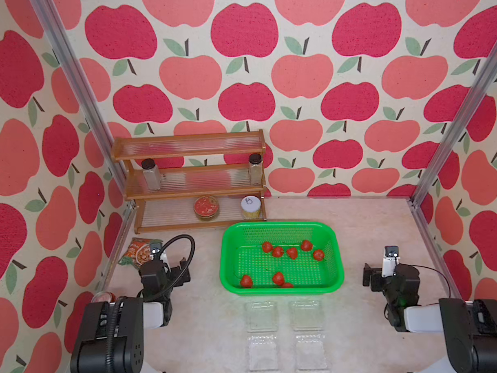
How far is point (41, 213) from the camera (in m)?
0.749
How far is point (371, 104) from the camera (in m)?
0.978
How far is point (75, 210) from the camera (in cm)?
90.1
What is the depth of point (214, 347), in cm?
85.8
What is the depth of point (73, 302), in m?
0.891
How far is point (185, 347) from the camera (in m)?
0.860
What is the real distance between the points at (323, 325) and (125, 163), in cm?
84.9
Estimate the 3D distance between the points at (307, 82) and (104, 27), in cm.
58.4
